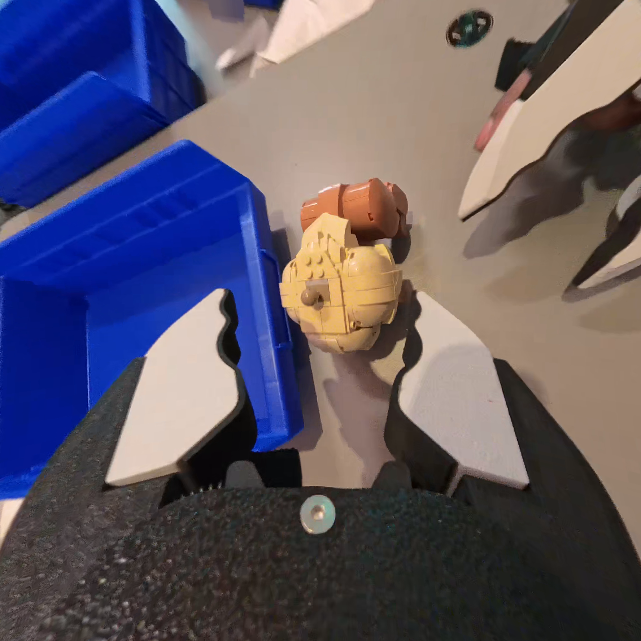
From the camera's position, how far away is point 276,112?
0.299 meters

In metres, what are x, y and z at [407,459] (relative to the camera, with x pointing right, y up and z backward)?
(0.021, -0.034, -0.071)

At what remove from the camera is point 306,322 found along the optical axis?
18.2 centimetres

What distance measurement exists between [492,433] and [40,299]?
43.9cm

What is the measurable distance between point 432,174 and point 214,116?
0.852ft

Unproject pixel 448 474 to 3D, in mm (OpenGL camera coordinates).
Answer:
(27, -32, -62)

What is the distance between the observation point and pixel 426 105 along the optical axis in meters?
0.243

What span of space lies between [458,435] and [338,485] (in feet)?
0.649

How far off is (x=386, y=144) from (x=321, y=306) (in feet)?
0.575

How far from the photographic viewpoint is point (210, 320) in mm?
102

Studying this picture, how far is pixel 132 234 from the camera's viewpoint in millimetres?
274

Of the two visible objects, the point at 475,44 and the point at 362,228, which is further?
the point at 475,44

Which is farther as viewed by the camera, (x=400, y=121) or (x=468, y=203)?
(x=400, y=121)

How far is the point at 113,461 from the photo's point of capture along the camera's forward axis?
60 mm

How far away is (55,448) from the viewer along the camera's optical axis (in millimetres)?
306

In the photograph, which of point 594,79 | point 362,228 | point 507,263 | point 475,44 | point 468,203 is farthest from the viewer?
point 475,44

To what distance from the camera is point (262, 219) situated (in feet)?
0.803

